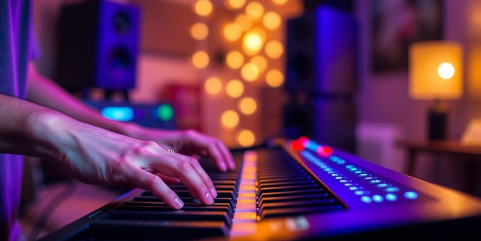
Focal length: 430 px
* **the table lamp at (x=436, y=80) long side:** 0.39 metres
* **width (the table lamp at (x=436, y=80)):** 0.21 metres
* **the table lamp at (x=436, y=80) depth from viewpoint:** 1.71 metres
